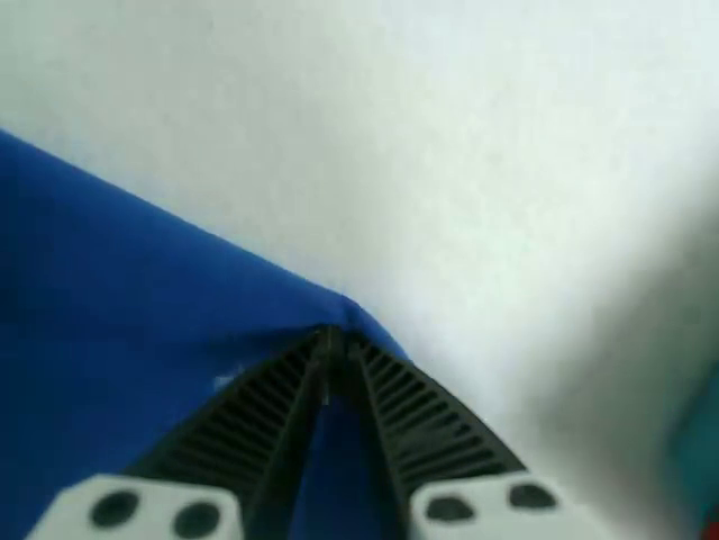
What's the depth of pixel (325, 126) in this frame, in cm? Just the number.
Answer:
12
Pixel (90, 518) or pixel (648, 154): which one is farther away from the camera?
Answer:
pixel (648, 154)
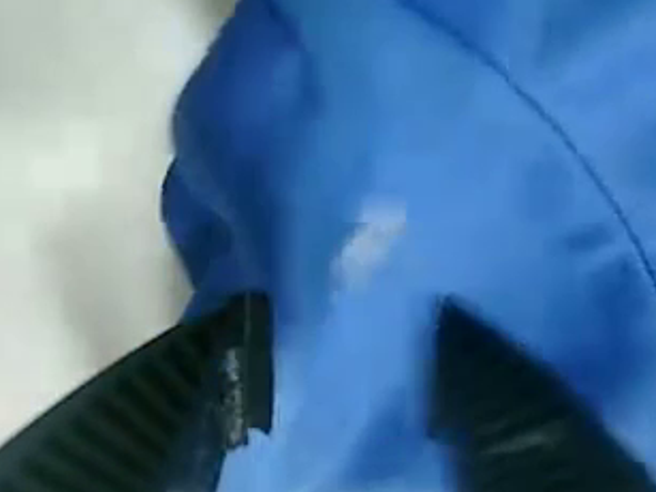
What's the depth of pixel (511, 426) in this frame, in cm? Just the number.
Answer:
11
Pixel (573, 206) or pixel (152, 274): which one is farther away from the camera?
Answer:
pixel (152, 274)
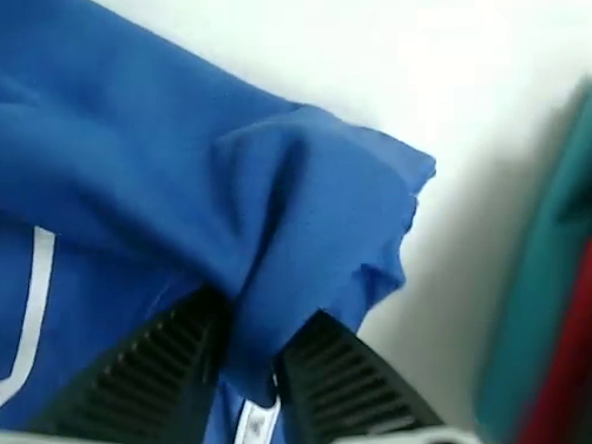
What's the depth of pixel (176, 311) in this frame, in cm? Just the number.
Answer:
12
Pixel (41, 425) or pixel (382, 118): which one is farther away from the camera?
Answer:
pixel (382, 118)
